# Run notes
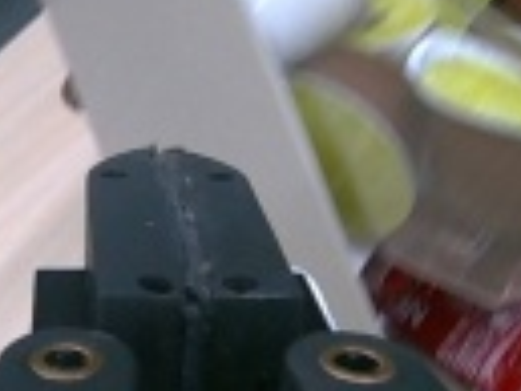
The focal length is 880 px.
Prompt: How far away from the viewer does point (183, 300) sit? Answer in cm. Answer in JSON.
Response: {"value_cm": 8.5}

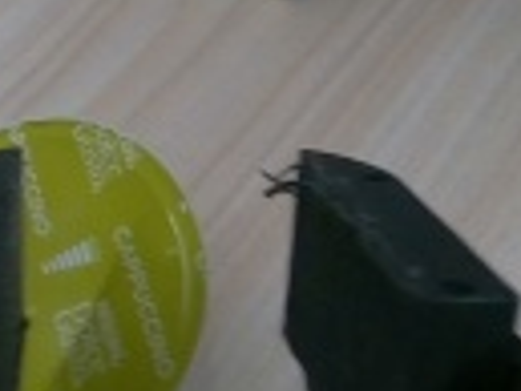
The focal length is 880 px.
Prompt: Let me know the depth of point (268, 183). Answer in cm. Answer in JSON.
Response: {"value_cm": 17.6}

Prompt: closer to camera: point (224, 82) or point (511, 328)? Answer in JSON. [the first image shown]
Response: {"value": "point (224, 82)"}

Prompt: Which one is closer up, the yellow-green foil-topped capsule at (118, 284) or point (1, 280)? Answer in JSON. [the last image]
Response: {"value": "point (1, 280)"}

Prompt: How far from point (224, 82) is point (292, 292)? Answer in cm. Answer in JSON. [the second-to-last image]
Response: {"value_cm": 13.7}

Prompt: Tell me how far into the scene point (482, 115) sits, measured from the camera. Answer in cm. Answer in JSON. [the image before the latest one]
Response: {"value_cm": 19.6}

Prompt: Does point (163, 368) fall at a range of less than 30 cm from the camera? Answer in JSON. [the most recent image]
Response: {"value": true}

